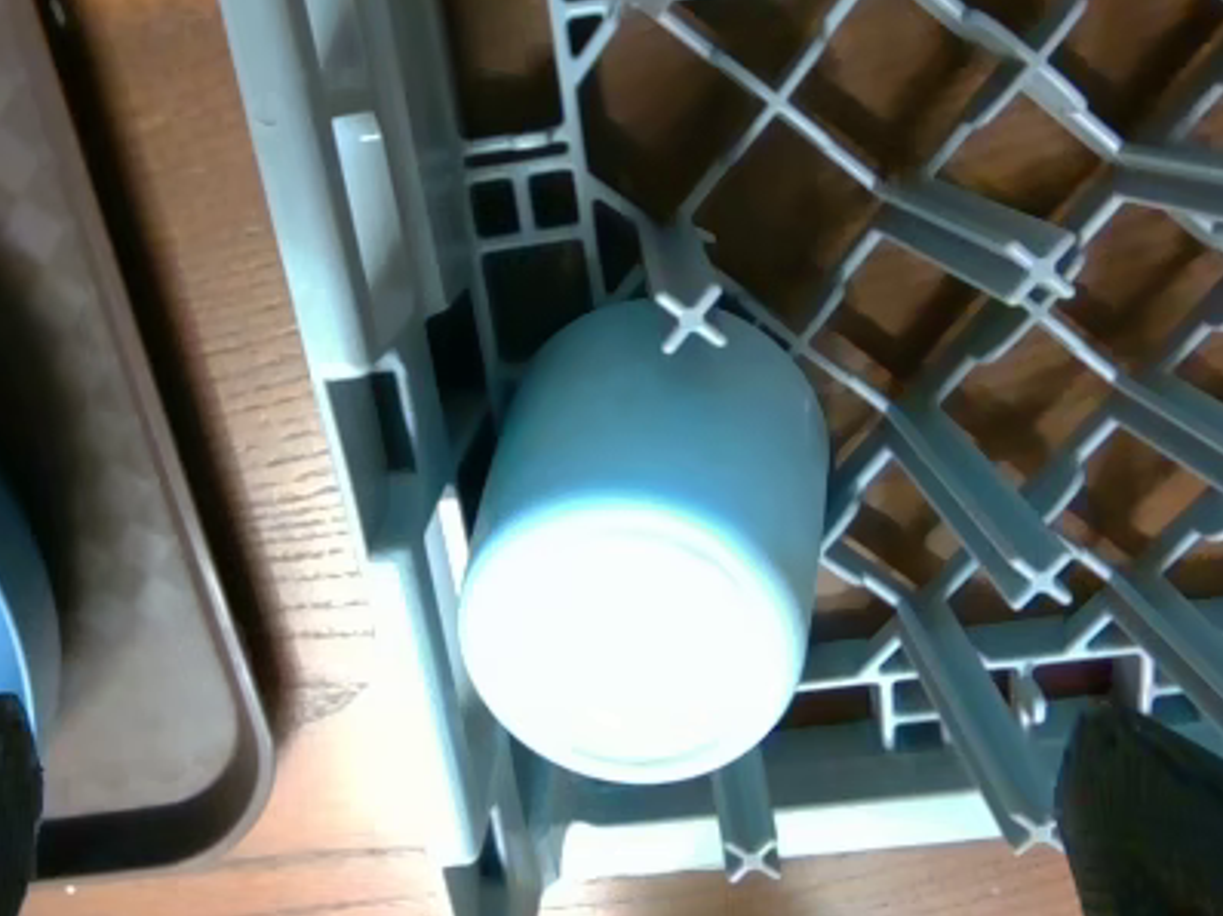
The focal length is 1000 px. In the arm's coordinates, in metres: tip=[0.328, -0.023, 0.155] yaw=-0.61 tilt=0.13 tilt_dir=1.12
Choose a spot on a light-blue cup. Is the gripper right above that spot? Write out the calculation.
Light-blue cup: at (649, 517)
Spot straight below the gripper: (571, 530)
Error right in the image ≈ 0.012 m
Error up in the image ≈ 0.004 m
Image right, in the arm's axes = (cos(yaw), sin(yaw)) = (cos(-0.61), sin(-0.61)) = (0.820, -0.573)
Image up, in the arm's axes = (-sin(yaw), cos(yaw)) = (0.573, 0.820)
Move = error right * image right + error up * image up = 0.012 * (0.820, -0.573) + 0.004 * (0.573, 0.820) = (0.012, -0.004) m
Target = tip + move = (0.328, -0.023) + (0.012, -0.004) = (0.340, -0.027) m
Length of the move = sqrt(0.012^2 + (-0.004)^2) = 0.013 m
Lined up (within 0.02 m)? 0.013 < 0.02, so yes
